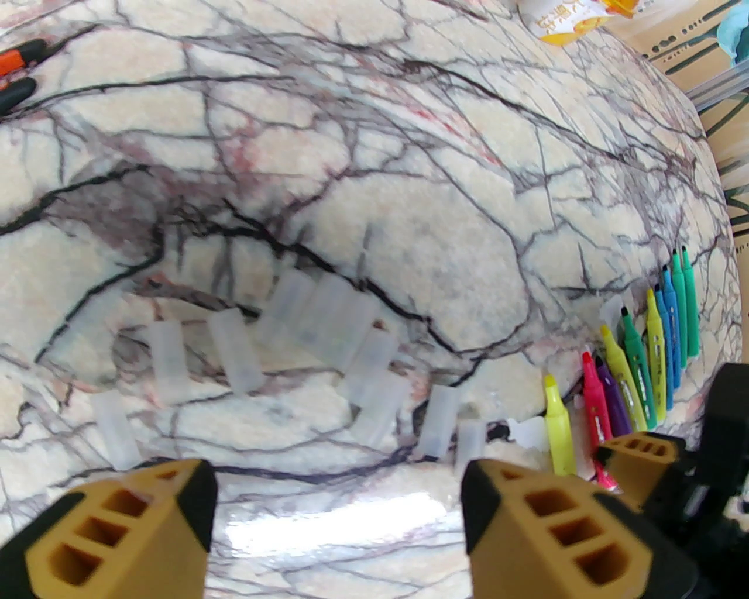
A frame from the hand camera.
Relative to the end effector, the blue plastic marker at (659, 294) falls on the right.
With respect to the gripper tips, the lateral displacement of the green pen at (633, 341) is 23 centimetres to the right.
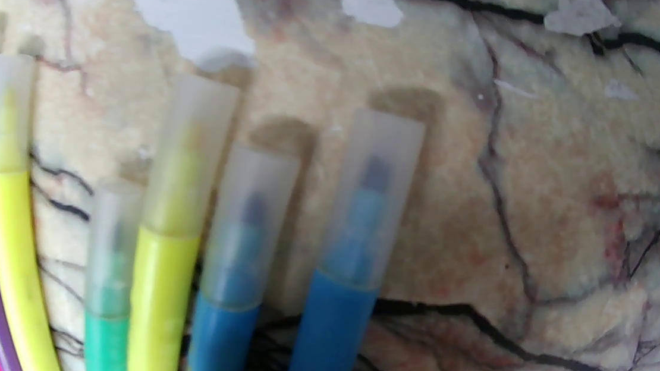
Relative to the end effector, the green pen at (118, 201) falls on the left.
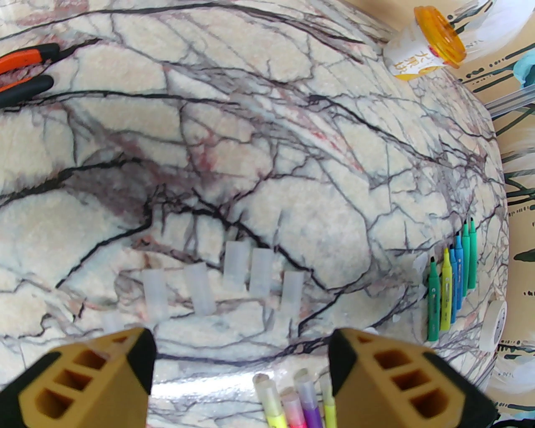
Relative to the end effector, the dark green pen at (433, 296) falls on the right.
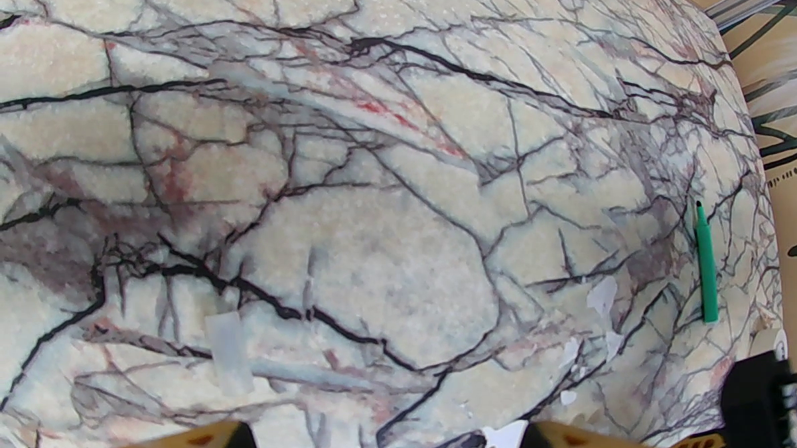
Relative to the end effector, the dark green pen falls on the right.
